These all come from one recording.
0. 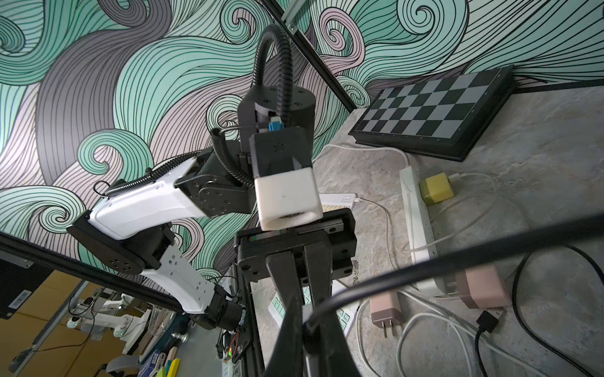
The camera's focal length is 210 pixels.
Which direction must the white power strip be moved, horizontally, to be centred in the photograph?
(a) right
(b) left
b
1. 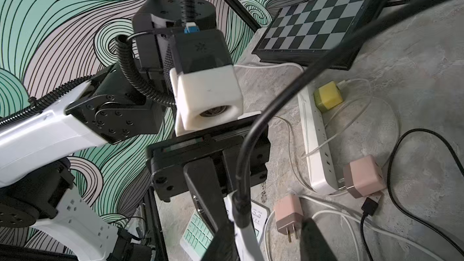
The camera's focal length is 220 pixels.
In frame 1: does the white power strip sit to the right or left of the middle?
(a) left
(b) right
b
